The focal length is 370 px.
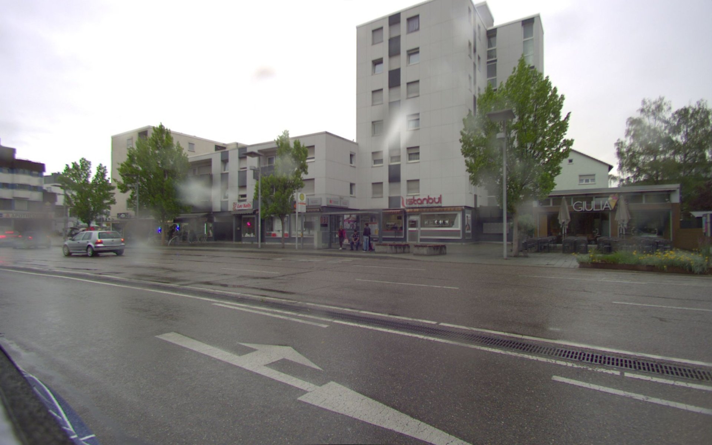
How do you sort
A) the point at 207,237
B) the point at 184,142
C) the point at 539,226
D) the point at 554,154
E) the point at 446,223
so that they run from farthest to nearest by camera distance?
the point at 184,142 > the point at 207,237 > the point at 446,223 > the point at 539,226 > the point at 554,154

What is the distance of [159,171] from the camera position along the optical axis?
33029mm

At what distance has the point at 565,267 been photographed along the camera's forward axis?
12.6 meters

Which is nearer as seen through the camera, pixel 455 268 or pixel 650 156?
pixel 455 268

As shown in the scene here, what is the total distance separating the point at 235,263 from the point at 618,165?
62584 mm

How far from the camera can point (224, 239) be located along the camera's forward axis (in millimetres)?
39473

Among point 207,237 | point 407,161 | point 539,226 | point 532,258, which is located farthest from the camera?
point 207,237

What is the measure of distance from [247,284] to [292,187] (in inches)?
660

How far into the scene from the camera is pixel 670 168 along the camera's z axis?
51656mm

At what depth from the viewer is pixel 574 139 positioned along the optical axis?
16.7 metres

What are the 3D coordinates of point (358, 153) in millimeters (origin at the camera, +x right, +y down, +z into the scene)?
(716, -6185, 34584)

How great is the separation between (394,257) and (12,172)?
8743cm

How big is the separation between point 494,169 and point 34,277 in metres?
18.1

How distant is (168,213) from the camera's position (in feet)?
108

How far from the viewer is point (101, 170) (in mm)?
43331

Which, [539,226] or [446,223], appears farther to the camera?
[446,223]

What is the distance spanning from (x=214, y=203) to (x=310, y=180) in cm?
1253

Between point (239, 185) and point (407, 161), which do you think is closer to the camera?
point (407, 161)

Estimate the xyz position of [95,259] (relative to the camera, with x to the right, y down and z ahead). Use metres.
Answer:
(-13.49, 1.95, 19.60)

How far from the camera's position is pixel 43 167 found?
76323mm

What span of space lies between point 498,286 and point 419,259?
7339mm

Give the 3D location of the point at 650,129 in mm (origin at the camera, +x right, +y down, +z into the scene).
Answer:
(45705, -13590, 56270)

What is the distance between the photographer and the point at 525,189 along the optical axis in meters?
17.6
